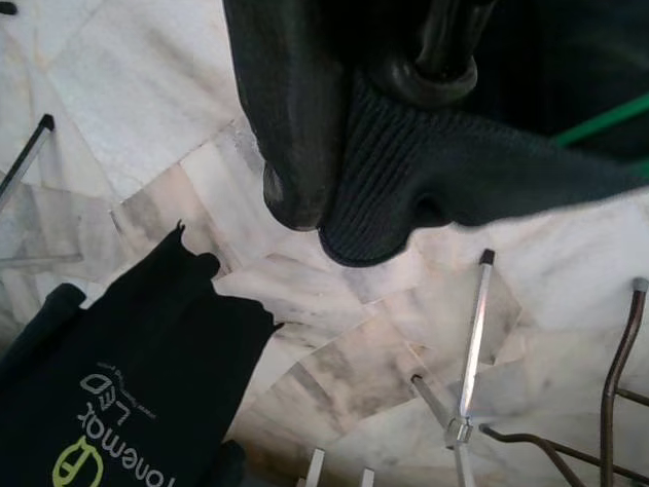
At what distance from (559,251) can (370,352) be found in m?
0.518

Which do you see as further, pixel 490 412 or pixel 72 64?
pixel 490 412

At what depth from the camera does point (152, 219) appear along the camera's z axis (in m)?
1.012

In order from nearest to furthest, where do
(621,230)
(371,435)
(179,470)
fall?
(179,470), (621,230), (371,435)

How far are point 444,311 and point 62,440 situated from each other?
0.762 m

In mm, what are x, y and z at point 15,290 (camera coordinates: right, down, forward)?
(-1006, 153, 1319)

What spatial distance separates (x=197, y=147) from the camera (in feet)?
2.895

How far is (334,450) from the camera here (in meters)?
1.373

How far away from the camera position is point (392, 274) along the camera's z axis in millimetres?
931

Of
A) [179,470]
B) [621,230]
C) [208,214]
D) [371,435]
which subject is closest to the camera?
[179,470]

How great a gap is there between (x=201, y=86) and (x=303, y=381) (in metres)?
0.847

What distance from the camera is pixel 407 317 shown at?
98.6cm

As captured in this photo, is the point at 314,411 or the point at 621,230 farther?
the point at 314,411

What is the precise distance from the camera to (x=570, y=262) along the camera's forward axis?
32.42 inches

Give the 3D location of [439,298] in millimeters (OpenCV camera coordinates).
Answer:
(264, 127, 935)

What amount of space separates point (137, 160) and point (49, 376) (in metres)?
0.578

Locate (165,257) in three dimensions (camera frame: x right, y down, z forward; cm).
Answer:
(-28.9, 2.5, 73.8)

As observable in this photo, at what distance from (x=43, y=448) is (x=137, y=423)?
0.122m

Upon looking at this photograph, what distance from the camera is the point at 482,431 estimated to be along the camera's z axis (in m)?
1.107

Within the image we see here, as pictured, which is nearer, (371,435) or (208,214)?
(208,214)

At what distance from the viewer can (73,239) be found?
1126 millimetres

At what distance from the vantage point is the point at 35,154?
0.919 metres

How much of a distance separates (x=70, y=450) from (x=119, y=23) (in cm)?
75.2
